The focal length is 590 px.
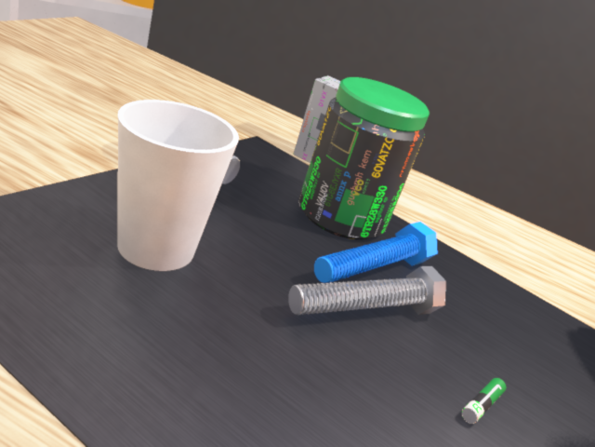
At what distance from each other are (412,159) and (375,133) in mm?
48

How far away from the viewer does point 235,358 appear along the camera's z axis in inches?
13.54

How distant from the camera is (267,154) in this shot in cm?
60.5

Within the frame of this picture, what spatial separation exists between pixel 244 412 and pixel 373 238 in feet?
0.782

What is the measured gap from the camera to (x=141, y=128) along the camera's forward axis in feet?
1.279

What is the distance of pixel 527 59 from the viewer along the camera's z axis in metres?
0.754

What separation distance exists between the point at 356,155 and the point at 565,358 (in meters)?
0.223

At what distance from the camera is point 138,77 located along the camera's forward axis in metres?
0.691

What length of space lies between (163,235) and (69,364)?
0.325 feet

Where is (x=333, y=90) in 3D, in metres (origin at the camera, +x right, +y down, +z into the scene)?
(0.036, -0.131, 0.580)

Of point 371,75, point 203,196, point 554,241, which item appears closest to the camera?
point 203,196

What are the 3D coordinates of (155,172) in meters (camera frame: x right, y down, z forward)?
(-0.083, -0.030, 0.348)

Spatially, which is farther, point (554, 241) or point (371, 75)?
point (371, 75)

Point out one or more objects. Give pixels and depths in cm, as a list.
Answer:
- jar (363, 158): 45.8 cm
- battery (483, 400): 35.4 cm
- bolt (372, 293): 40.0 cm
- cup (167, 180): 35.0 cm

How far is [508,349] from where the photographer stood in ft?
1.395

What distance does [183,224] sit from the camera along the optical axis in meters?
0.375

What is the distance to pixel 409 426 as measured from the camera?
334 millimetres
